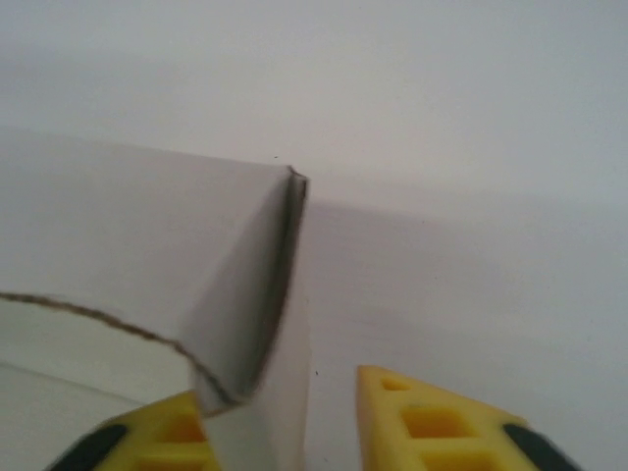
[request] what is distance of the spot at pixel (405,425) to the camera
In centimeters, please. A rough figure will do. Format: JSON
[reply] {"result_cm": 7}
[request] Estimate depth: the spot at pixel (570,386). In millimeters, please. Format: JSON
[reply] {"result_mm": 126}
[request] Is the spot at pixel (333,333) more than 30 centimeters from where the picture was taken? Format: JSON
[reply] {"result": false}
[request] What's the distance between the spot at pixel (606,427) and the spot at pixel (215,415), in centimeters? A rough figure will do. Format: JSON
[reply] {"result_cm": 12}
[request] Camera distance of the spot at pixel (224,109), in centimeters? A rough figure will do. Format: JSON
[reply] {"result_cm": 22}
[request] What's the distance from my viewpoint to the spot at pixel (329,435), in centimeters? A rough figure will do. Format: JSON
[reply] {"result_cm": 12}
